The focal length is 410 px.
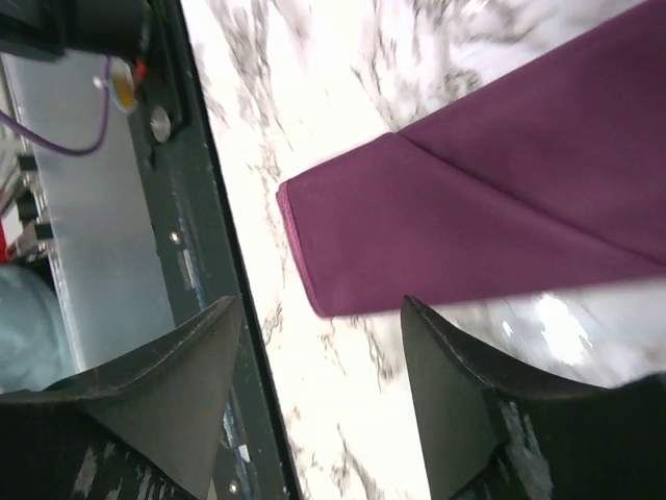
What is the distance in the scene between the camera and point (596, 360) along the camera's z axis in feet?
0.527

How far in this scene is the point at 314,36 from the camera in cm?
23.1

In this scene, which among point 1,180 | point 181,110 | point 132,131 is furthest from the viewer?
point 1,180

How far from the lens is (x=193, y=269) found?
1.209 ft

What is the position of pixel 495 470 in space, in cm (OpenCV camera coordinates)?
(2.5, 3.4, 6.4)

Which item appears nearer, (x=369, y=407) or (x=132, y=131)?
(x=369, y=407)

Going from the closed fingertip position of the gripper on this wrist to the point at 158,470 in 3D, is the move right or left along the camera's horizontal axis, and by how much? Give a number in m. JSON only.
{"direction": "left", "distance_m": 0.030}

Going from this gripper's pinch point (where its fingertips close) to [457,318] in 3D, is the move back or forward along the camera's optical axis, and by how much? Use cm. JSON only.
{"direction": "forward", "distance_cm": 5.0}

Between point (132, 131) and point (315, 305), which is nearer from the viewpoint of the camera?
point (315, 305)

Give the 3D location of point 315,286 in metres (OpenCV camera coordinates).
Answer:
(-0.012, 0.020, 0.238)

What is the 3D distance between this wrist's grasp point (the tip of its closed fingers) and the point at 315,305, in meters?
0.095

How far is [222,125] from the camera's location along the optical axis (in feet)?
1.009

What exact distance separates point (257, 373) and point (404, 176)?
0.220 m

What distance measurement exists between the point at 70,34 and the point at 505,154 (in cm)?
32.5

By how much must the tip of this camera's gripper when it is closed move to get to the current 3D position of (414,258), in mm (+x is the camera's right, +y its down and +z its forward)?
(43, -16, 45)

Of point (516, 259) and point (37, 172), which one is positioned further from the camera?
point (37, 172)

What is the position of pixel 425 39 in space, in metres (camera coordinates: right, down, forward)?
(0.041, -0.098, 0.187)

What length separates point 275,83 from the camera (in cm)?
26.0

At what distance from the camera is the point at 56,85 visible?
1.795 ft

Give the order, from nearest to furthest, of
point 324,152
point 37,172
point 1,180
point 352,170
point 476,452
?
point 476,452 < point 352,170 < point 324,152 < point 37,172 < point 1,180

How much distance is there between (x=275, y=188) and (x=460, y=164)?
0.141m

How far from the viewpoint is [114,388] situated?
0.235 feet

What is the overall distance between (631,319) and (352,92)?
0.166 meters

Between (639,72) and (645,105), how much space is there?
10 millimetres

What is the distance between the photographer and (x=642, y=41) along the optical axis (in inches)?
4.81

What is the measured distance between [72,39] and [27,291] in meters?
0.740

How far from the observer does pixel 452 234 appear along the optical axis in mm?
180
